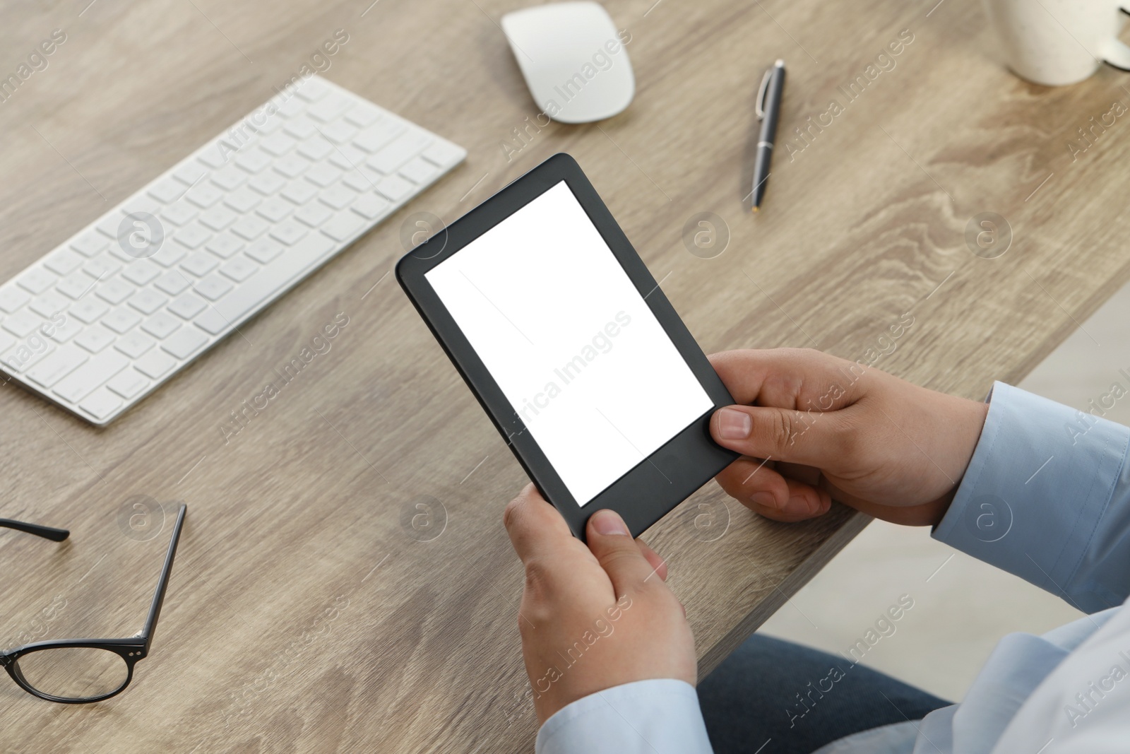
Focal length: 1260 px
Q: Please compute the straight-line distance between the spot at pixel (436, 512) and the black pen @ (768, 128).
A. 67.3cm
B. 33.9cm
A: B.
Q: What distance is the black pen @ (768, 128) from the camera at?
A. 81.1cm
B. 141.4cm
C. 26.7cm
D. 46.5cm
A: A.
Q: camera to the spot at pixel (842, 255) distance pls
A. 118.6cm
B. 76.3cm
A: B.
Q: What distance separates the e-book reader @ (573, 347) from the camera?
A. 117.9cm
B. 62.3cm
C. 33.0cm
D. 223.0cm
A: B.
Q: Find the distance between the spot at pixel (436, 512) and the camera.
A. 66.5cm
B. 136.6cm
C. 280.5cm
D. 32.4cm
A: A.
Q: Estimate the distance between the camera and the spot at pixel (599, 577).
A. 59.3cm
B. 34.1cm
A: A.
